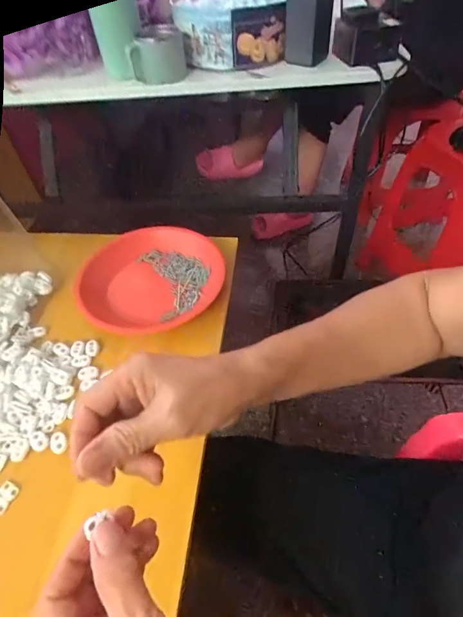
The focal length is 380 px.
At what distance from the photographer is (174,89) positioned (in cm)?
56.4

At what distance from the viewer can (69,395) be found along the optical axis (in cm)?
41.9

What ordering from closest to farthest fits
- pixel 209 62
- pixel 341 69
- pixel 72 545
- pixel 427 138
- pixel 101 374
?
pixel 72 545 → pixel 101 374 → pixel 341 69 → pixel 209 62 → pixel 427 138

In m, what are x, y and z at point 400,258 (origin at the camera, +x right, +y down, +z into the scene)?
(0.538, -0.158, 1.207)

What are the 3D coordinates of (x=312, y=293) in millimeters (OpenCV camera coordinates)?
(174, -32, 815)

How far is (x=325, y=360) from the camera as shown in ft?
1.080

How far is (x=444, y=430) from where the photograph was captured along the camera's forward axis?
1.435 ft

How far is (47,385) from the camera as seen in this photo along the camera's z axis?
1.373 ft

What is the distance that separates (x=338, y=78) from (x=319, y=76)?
27mm

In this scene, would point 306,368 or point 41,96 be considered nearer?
point 306,368

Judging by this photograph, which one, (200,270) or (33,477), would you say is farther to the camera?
(200,270)

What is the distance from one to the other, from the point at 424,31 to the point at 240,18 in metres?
0.262

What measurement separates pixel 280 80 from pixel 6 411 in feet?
1.825

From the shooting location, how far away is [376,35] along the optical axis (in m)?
0.553

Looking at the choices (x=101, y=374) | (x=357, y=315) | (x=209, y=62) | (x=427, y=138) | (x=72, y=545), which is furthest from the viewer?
(x=427, y=138)

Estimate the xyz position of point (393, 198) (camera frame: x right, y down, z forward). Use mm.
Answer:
(429, -292, 1008)

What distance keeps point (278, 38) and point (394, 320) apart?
0.465 meters

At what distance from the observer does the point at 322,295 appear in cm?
81.3

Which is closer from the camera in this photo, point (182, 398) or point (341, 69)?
point (182, 398)

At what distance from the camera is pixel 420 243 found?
1.150 meters

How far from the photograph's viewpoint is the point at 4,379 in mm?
423

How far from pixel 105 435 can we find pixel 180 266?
337 millimetres

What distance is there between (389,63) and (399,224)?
0.656 m
